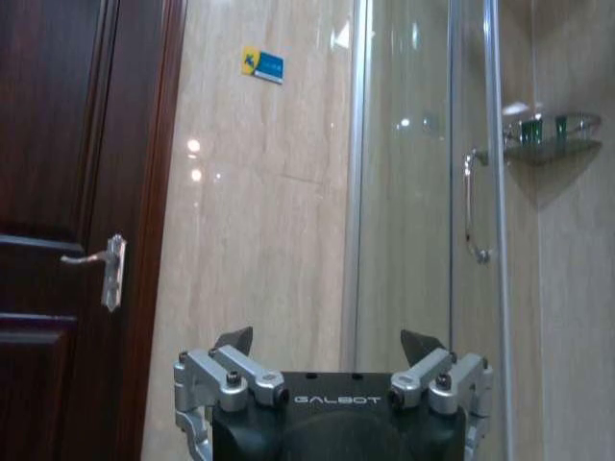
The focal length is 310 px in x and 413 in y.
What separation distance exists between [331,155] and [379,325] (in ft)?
1.318

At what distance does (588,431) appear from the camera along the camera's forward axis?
1.002 meters

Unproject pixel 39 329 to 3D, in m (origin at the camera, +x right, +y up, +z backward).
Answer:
(-0.657, -0.181, -0.744)

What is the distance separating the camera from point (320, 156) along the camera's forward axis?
939 mm

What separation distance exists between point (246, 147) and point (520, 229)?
3.469 ft

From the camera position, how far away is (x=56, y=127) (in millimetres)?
797

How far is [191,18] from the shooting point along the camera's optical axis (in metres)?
0.848

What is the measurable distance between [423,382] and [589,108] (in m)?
1.442

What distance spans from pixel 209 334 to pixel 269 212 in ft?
0.938

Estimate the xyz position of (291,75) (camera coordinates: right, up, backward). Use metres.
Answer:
(-0.064, 0.347, -0.935)

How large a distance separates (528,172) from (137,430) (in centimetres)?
147.3

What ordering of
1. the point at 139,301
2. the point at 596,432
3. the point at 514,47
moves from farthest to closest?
the point at 514,47
the point at 596,432
the point at 139,301

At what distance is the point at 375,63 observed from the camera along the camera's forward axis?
100.8cm

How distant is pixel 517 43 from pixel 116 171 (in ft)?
5.071

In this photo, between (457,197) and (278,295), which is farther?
(278,295)

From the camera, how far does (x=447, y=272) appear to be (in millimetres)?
591

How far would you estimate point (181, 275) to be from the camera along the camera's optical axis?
77.3 centimetres

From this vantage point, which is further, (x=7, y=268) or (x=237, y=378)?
(x=7, y=268)

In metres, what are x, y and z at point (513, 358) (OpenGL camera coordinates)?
(0.720, -0.347, -1.118)

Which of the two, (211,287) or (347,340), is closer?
(211,287)

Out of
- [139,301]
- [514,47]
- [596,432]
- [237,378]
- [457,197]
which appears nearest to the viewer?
[237,378]

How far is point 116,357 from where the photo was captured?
0.788m

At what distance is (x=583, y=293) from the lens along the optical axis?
42.29 inches
